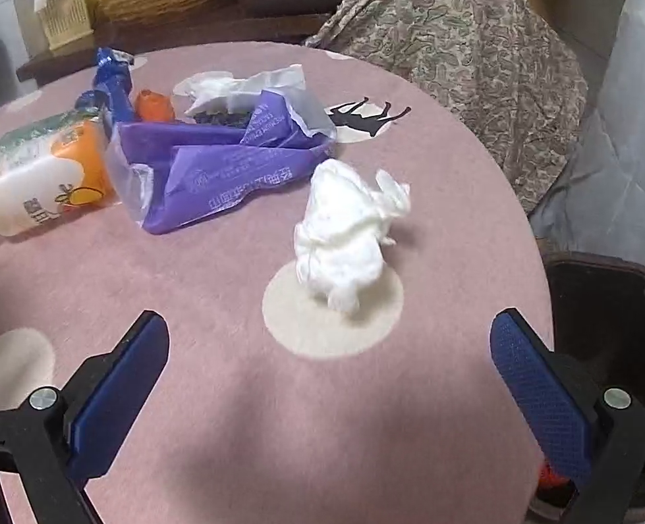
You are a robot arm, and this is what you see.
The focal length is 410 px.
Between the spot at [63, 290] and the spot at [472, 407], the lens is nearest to the spot at [472, 407].
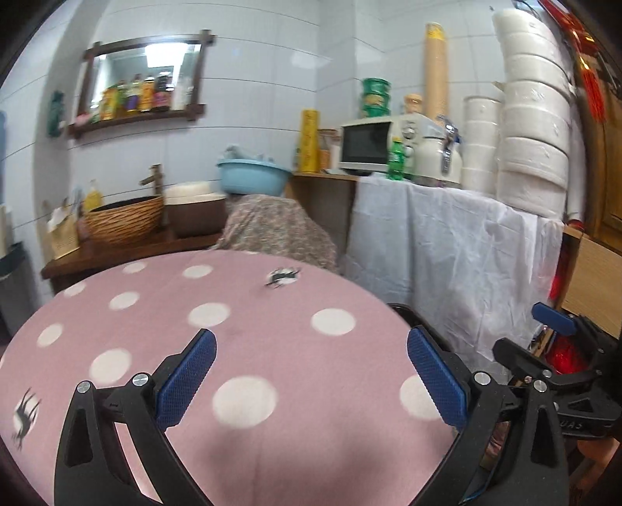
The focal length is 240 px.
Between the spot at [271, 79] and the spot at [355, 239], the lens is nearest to the spot at [355, 239].
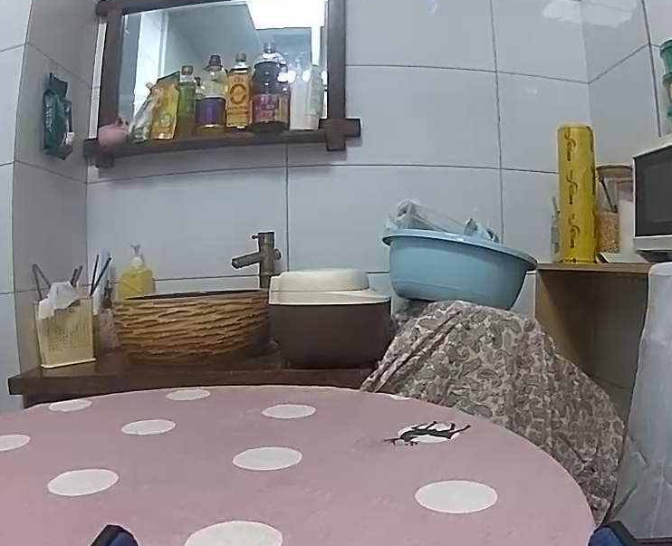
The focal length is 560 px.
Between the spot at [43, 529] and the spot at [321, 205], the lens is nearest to the spot at [43, 529].
